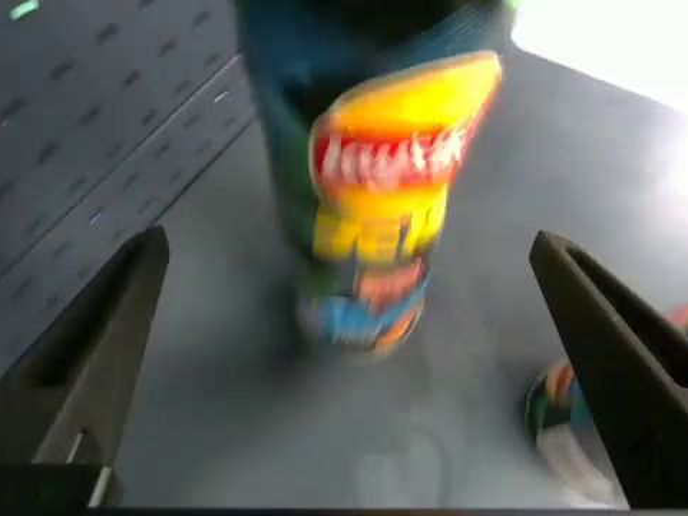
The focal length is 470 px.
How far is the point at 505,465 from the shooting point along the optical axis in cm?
21.2

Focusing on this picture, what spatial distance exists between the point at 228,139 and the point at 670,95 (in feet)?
0.956

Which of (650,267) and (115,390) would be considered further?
(650,267)

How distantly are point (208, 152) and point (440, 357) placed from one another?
0.622 ft

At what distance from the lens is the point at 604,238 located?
26.7 cm

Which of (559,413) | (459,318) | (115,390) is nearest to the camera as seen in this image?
(115,390)

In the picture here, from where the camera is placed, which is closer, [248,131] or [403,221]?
[403,221]

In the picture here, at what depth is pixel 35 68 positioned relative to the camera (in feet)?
0.603

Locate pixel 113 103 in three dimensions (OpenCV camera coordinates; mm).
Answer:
(-113, -76, 223)

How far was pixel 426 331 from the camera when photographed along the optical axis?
24.4 cm

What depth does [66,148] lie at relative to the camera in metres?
0.213

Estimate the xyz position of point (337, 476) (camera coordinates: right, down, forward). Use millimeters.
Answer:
(-3, 101, 212)

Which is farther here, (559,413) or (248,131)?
(248,131)

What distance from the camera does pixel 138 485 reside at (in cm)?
21.2

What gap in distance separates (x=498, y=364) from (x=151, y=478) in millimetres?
177

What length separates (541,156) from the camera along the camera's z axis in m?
0.297

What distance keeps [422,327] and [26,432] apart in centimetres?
20.1

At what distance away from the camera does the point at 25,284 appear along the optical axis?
22.8 centimetres

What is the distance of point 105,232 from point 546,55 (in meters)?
0.321

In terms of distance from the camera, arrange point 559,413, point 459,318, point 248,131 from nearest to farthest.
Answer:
1. point 559,413
2. point 459,318
3. point 248,131

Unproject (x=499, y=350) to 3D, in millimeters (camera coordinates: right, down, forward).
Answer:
(78, 47, 238)

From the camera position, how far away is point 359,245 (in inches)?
5.64

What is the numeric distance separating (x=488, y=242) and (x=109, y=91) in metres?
0.213
